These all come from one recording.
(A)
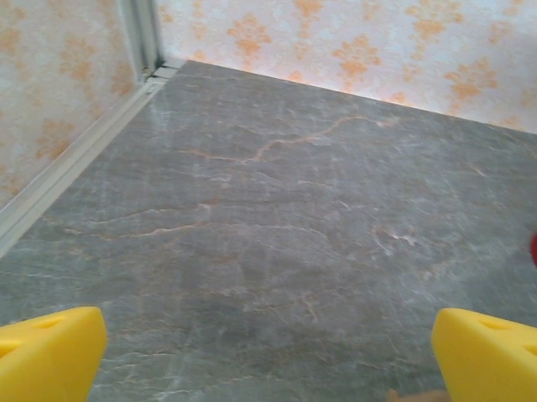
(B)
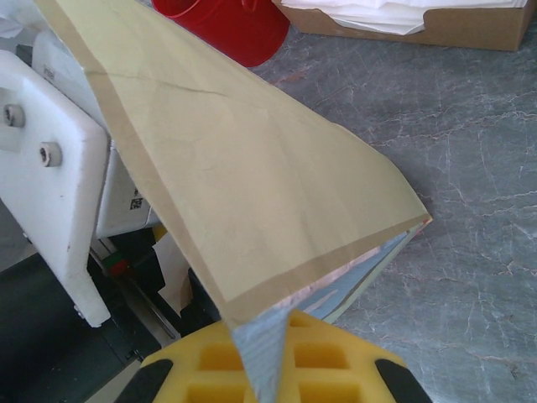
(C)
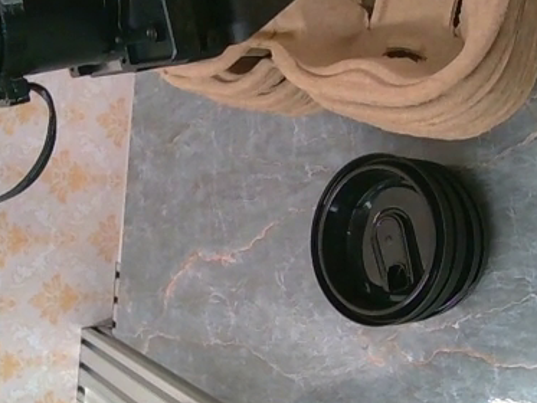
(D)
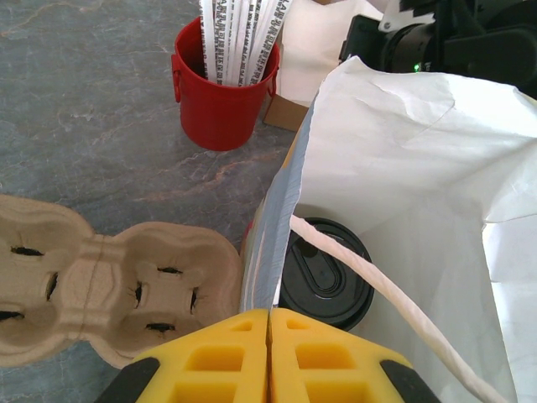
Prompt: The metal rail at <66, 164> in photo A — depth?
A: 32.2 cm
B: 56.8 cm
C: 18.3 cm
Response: A: 32.2 cm

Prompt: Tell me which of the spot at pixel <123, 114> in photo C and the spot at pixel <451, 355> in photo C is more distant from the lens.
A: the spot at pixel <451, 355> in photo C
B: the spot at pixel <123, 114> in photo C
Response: B: the spot at pixel <123, 114> in photo C

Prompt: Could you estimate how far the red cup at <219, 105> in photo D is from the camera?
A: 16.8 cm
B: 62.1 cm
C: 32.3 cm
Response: C: 32.3 cm

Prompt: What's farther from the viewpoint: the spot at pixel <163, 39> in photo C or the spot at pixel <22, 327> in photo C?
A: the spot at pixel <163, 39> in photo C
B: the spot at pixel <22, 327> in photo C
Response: B: the spot at pixel <22, 327> in photo C

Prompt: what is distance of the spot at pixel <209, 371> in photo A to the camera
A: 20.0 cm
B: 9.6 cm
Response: A: 20.0 cm

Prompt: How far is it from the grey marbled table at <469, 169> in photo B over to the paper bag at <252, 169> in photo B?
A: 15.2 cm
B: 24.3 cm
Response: B: 24.3 cm

